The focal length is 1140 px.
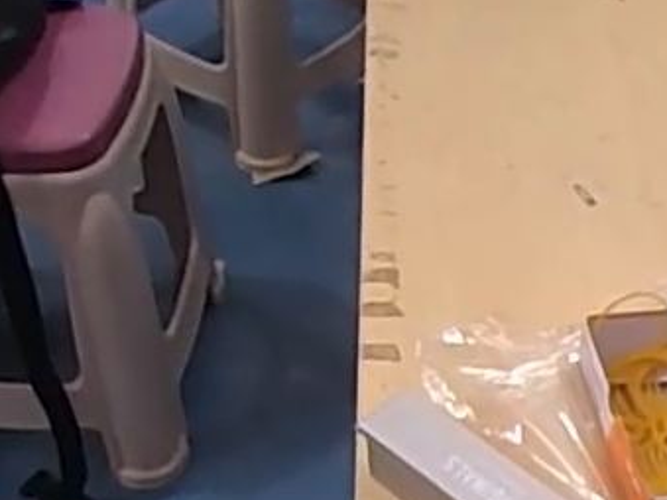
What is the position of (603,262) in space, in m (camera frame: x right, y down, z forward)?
(0.170, 0.008, 0.711)

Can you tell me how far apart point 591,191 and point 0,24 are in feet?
2.716

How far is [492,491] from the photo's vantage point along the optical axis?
466 mm

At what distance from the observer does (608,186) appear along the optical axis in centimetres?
66.7

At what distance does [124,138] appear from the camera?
1.357m

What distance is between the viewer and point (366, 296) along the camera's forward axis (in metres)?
0.598

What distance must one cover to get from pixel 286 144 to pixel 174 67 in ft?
0.726

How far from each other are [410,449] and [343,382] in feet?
3.286

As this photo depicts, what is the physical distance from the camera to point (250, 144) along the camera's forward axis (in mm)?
1904

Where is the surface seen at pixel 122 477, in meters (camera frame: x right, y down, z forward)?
(-0.253, 0.276, 1.420)

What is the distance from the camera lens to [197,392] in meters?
1.591

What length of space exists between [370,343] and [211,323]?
1068mm

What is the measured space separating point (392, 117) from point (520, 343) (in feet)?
0.830

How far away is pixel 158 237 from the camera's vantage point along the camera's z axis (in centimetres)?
163.1

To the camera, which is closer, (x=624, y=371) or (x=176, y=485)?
(x=624, y=371)

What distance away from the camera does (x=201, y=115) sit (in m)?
1.953

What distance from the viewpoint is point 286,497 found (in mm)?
1375

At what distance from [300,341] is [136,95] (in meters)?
0.396

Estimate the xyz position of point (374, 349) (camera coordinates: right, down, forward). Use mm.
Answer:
(21, 49, 566)
